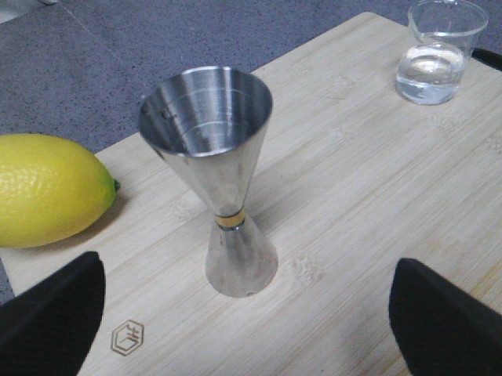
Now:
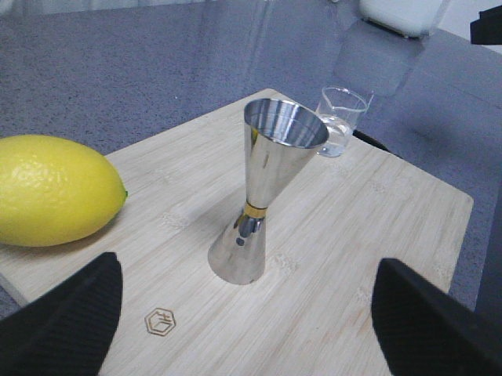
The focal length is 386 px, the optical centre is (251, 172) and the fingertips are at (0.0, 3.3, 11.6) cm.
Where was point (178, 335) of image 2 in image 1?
[141, 357]
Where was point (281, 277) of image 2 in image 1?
[293, 290]
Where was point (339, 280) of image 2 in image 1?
[380, 301]
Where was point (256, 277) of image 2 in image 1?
[257, 289]
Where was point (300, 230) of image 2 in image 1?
[343, 222]
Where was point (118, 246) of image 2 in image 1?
[113, 242]
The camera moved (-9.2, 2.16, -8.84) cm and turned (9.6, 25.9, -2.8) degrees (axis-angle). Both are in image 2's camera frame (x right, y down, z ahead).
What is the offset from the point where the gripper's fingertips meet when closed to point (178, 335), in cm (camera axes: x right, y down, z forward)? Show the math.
Match in image 1: (141, 357)
Lens distortion: small
With the camera's turn undone = (141, 357) rotated by (-9.6, -25.9, 2.8) degrees = (-145, 511)
Disparity in x = -145 - 178 = -323 px
Pixels from centre = -145 - 251 = -396 px
Depth = (focal length * move right - pixels from centre * move ahead) / disparity = (386 * (-9.2) - (-396) * (-8.84)) / (-323) = (-3551.2 - 3500.64) / (-323) = -7051.84 / (-323) = 21.8 cm
Right of the camera = (x - centre x) * depth / focal length = (178 - 251) * 21.8 / 386 = -4.1 cm
Down from the camera = (y - centre y) * depth / focal length = (335 - 172) * 21.8 / 386 = 9.2 cm
From the fingertips = (right, down, depth) - fingertips = (-4.1, 9.2, 21.8) - (0.0, 3.3, 11.6) = (-4.1, 5.9, 10.2) cm
Between the fingers? no
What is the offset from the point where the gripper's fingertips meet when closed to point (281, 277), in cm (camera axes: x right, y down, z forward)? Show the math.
Match in image 1: (293, 290)
Lens distortion: small
With the camera's turn undone = (293, 290) rotated by (-9.6, -25.9, 2.8) degrees = (100, 374)
Disparity in x = 100 - 281 = -181 px
Pixels from centre = 100 - 251 = -151 px
Depth = (focal length * move right - pixels from centre * move ahead) / disparity = (386 * (-9.2) - (-151) * (-8.84)) / (-181) = (-3551.2 - 1334.84) / (-181) = -4886.04 / (-181) = 27.0 cm
Right of the camera = (x - centre x) * depth / focal length = (281 - 251) * 27.0 / 386 = 2.1 cm
Down from the camera = (y - centre y) * depth / focal length = (277 - 172) * 27.0 / 386 = 7.3 cm
From the fingertips = (right, down, depth) - fingertips = (2.1, 7.3, 27.0) - (0.0, 3.3, 11.6) = (2.1, 4.0, 15.4) cm
Between the fingers? no
